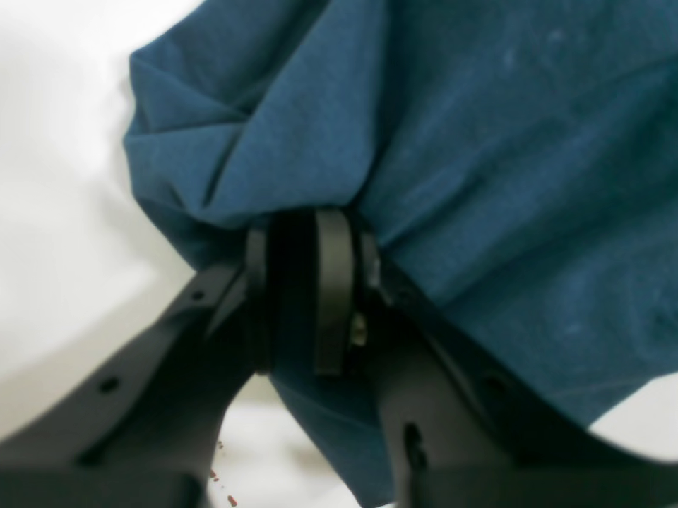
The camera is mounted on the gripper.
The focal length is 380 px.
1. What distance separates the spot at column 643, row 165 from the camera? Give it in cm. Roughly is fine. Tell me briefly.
The camera sees the spot at column 643, row 165 at a depth of 12 cm.
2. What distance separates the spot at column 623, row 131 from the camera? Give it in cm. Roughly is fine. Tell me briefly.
The camera sees the spot at column 623, row 131 at a depth of 12 cm.
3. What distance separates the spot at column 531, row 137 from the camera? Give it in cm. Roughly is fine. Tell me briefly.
The camera sees the spot at column 531, row 137 at a depth of 11 cm.
